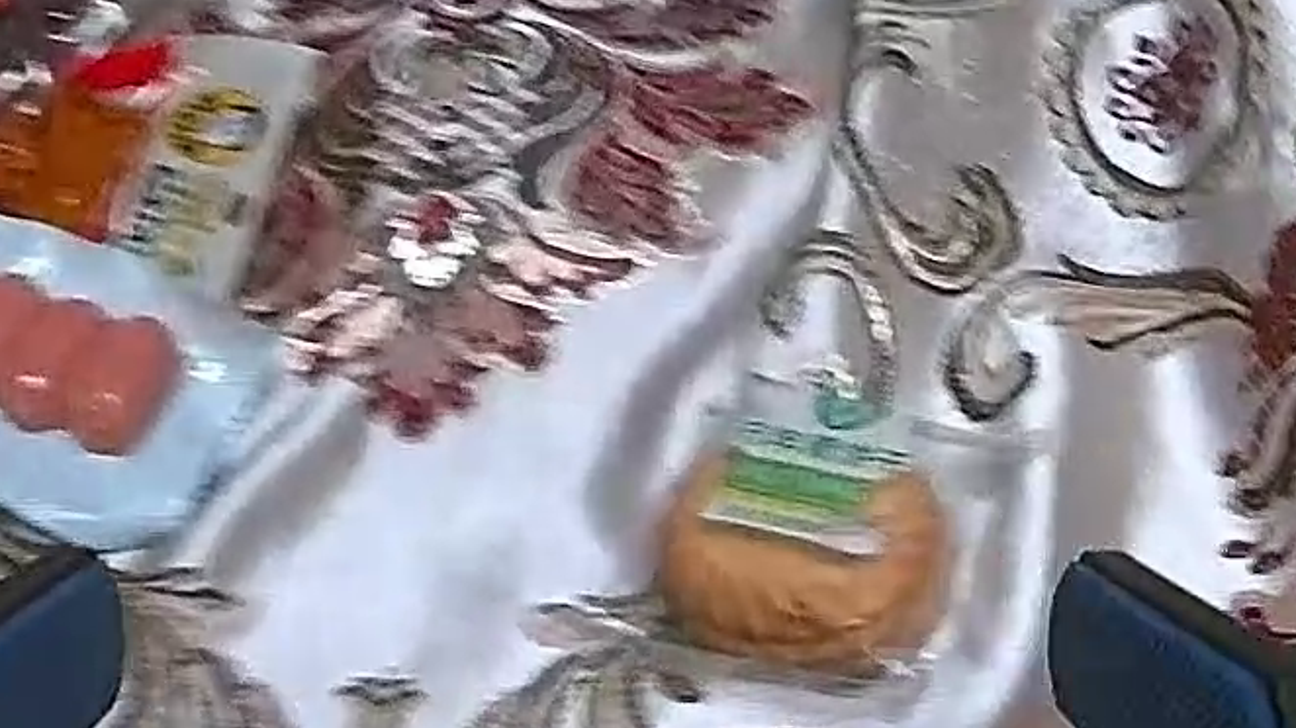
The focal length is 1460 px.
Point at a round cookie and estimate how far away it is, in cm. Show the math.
Pixel: (740, 588)
Opposite edges: (659, 555), (946, 575)
Size in pixels = sqrt((946 - 659)^2 + (575 - 555)^2) = 288 px
Actual size: about 4.8 cm
Distance = focal length * actual size / size in pixels = 1460 * 4.8 / 288 = 24.3 cm
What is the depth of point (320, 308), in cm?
30.7
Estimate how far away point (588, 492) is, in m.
0.274
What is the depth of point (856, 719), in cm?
21.6
